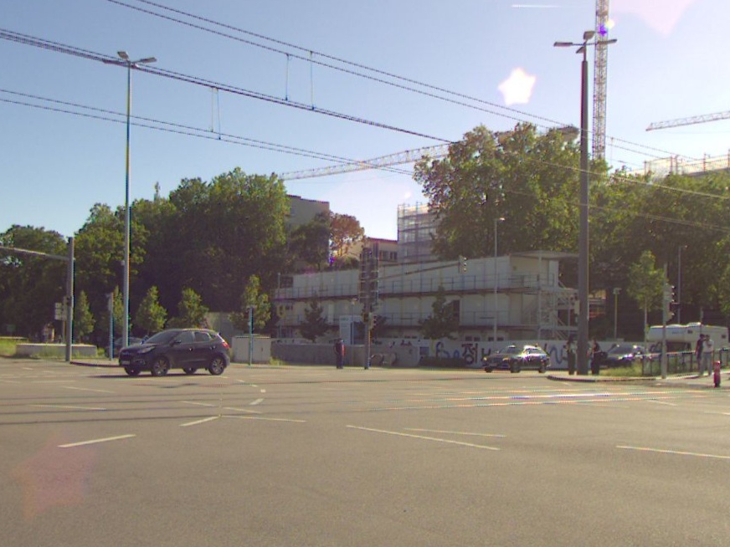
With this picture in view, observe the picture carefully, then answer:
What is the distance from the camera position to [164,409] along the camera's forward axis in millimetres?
12977

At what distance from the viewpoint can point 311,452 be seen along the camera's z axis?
8976mm

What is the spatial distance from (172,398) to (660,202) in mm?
73122

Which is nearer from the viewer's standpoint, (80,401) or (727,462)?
(727,462)

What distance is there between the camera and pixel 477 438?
10.9 m

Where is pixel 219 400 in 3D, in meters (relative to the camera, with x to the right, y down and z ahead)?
(-2.73, 2.28, 15.16)

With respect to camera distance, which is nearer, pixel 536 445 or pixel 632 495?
pixel 632 495

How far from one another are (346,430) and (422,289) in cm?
6340

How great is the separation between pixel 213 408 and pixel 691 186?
74867 mm

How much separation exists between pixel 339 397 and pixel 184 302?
1980 inches

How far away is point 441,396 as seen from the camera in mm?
17974

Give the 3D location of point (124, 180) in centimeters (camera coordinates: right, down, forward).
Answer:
(-1160, -433, 3880)

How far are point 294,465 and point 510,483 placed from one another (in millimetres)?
2069

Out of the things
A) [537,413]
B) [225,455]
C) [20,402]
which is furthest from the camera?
[537,413]

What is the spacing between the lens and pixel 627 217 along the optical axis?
265ft

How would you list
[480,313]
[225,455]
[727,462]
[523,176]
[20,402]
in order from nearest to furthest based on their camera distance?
[225,455] < [727,462] < [20,402] < [480,313] < [523,176]

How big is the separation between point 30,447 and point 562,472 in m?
5.51

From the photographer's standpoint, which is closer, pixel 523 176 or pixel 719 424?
pixel 719 424

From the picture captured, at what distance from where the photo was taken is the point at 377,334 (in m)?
75.7

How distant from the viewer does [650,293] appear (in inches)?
1631

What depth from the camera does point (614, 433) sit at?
476 inches

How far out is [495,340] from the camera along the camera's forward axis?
214 ft

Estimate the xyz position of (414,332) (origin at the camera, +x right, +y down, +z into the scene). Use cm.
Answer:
(411, 492, 7196)
